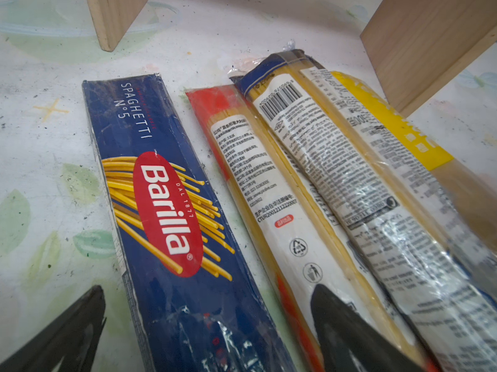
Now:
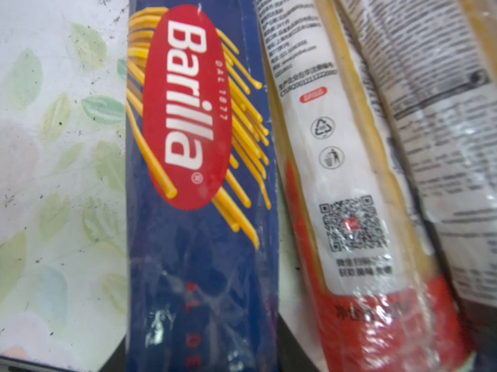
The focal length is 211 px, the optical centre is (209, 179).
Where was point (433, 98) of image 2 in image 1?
[370, 216]
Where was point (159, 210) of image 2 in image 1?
moved
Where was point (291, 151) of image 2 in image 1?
[281, 266]
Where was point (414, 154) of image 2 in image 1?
[372, 256]
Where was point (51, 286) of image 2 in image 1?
out of view
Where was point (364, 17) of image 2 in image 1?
[306, 159]
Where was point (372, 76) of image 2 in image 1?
[322, 195]
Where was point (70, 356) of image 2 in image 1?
out of view
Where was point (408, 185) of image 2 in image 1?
[376, 281]
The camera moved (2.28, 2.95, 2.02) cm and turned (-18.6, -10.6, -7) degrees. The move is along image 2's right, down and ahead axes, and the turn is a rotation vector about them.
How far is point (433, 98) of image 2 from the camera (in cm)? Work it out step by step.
Match in image 1: (370, 216)
Lens distortion: small, but non-square pixels can throw off triangulation
Estimated depth ≈ 9.5 cm
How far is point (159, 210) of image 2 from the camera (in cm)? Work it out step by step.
Match in image 1: it moved, so can't triangulate
Estimated depth ≈ 6.2 cm
